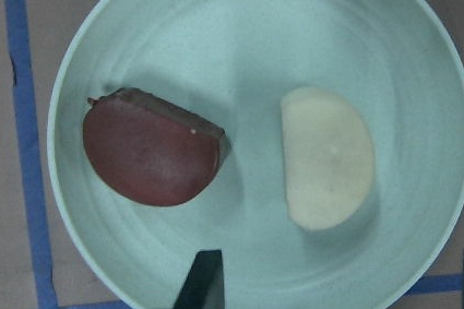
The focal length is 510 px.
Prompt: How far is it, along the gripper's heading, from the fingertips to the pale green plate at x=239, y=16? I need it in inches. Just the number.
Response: 4

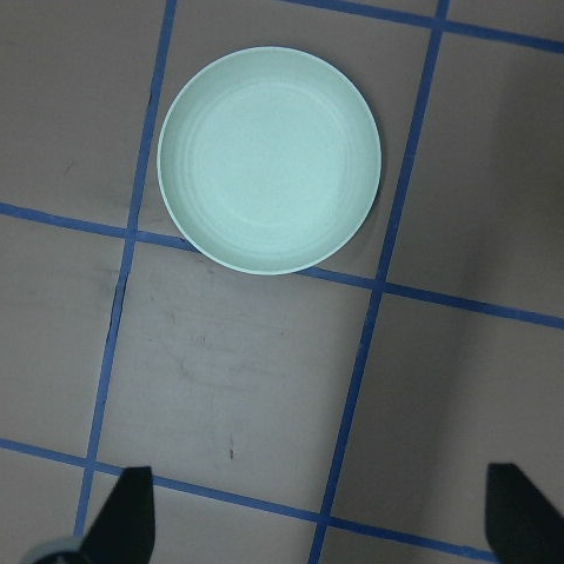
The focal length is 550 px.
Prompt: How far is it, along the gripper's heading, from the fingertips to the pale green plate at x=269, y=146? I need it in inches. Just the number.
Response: 14

